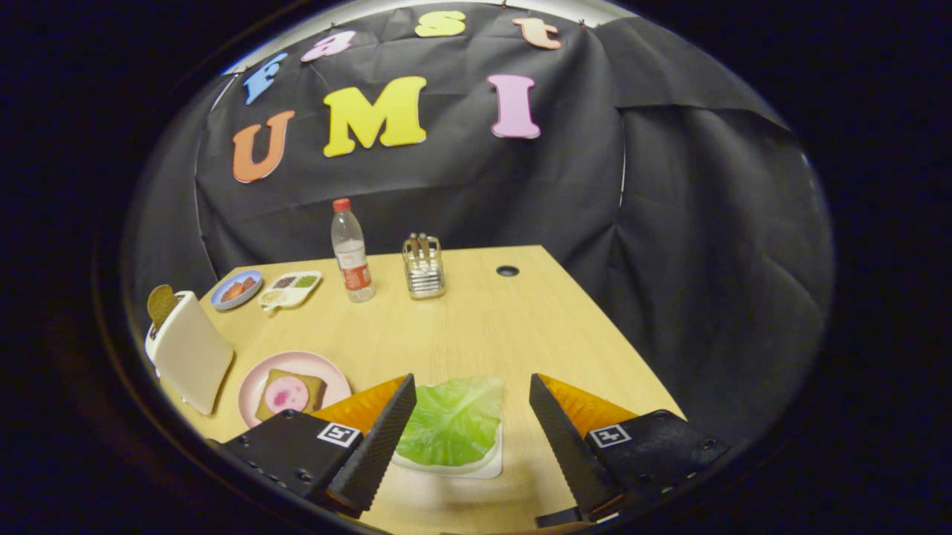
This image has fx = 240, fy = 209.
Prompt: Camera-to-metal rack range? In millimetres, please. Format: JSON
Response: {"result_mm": 466}

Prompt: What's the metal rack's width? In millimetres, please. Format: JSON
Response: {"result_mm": 76}

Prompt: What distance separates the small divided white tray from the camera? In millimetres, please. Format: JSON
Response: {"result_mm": 461}

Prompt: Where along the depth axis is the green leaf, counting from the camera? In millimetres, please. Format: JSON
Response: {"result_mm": 217}

